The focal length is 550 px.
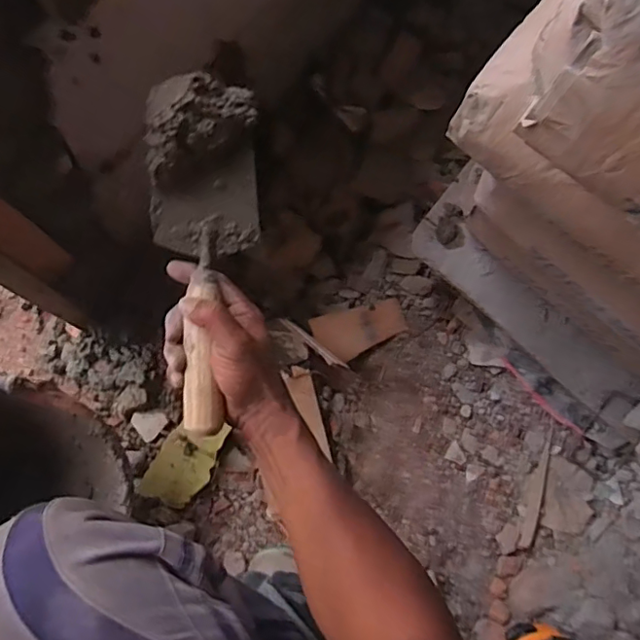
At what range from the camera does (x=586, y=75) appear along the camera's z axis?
0.290 m

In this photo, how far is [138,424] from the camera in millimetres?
789

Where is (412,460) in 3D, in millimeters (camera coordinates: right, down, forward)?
(133, 201, 787)

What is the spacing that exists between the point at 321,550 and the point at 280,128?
0.661 m

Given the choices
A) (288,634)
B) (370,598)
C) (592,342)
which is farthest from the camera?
(592,342)

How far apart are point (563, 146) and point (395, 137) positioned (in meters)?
0.583

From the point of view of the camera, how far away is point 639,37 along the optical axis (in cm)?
27.0

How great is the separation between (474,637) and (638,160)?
68.4cm

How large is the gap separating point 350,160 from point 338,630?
2.195 feet

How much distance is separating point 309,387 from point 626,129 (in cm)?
55.5

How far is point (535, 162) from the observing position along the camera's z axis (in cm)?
44.1

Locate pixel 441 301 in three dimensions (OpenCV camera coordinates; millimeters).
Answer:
(180, -28, 816)

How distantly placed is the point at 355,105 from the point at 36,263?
533 millimetres

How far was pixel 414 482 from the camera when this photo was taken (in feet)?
2.559

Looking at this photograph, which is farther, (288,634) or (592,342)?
(592,342)

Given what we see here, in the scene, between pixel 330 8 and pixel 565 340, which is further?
pixel 330 8

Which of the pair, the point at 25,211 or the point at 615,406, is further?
the point at 615,406

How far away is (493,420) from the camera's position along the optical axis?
804 mm

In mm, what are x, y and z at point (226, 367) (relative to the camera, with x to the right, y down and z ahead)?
(-76, 38, 446)

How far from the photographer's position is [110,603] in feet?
1.161

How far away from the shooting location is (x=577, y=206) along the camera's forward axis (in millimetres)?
430

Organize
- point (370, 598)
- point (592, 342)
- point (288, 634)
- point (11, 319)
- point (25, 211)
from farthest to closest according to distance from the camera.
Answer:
point (11, 319)
point (592, 342)
point (25, 211)
point (288, 634)
point (370, 598)

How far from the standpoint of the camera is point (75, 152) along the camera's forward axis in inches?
24.03
